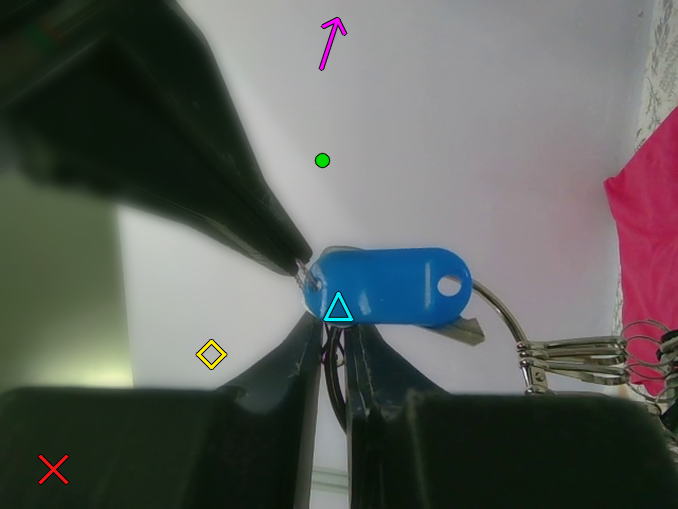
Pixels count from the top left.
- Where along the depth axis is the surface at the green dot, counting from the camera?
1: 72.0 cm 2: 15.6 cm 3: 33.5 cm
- 1: 72.0 cm
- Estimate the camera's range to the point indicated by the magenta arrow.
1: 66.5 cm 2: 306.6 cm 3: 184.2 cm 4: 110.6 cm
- 1: 66.5 cm
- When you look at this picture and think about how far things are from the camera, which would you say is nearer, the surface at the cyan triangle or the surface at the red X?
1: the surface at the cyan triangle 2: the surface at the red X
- 2: the surface at the red X
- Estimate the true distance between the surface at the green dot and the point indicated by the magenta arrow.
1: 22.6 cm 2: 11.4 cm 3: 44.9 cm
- 1: 22.6 cm
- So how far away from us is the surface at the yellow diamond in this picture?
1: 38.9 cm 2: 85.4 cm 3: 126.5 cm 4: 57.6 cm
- 2: 85.4 cm
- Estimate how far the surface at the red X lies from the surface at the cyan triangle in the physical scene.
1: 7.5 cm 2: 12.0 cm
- 1: 7.5 cm
